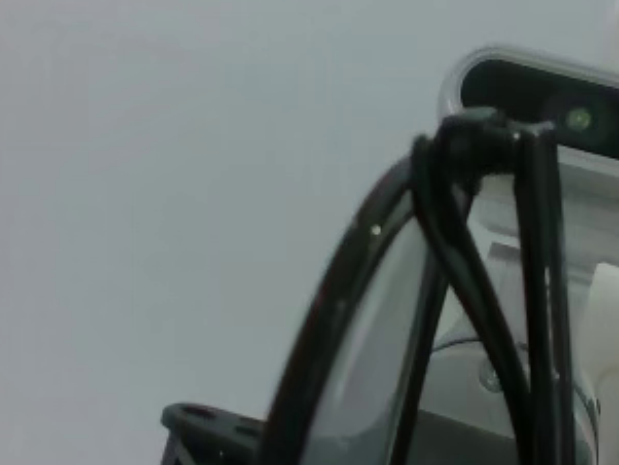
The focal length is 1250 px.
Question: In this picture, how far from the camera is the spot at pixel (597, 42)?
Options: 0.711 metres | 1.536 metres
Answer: 0.711 metres

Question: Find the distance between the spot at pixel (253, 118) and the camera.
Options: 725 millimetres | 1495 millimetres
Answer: 725 millimetres

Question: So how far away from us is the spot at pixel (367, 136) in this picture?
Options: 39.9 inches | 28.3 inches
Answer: 28.3 inches

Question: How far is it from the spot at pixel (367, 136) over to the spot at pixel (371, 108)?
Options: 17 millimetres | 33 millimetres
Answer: 17 millimetres

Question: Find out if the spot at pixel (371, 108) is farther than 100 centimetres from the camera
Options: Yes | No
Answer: No

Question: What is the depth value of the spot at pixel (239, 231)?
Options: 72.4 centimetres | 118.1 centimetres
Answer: 72.4 centimetres

